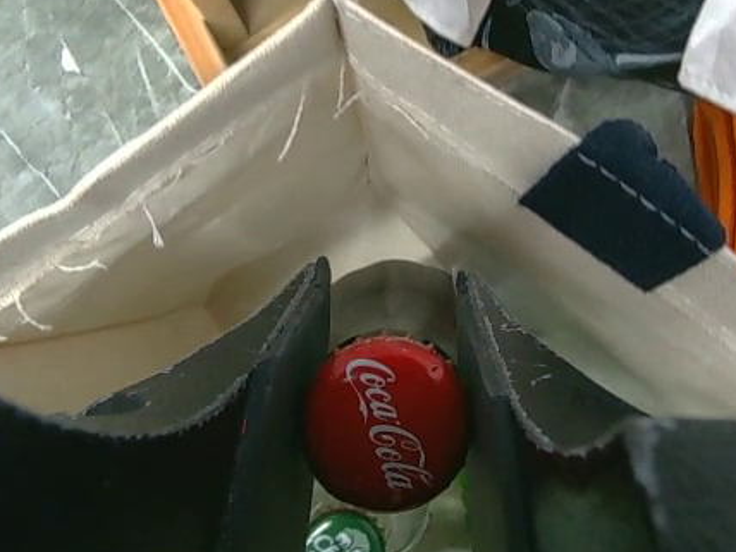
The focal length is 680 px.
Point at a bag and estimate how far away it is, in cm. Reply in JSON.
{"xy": [248, 164], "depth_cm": 18.0}
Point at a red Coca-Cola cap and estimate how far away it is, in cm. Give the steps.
Pixel: (386, 432)
Endpoints: (387, 334), (387, 509)
Span in the image = 509 - 334 = 175 px
Actual span ≈ 2.8 cm
Distance from the camera = focal length × actual span / span in the image = 680 × 2.8 / 175 = 10.9 cm
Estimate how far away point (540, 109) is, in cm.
40.8
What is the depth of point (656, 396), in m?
0.244
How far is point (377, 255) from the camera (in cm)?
38.1
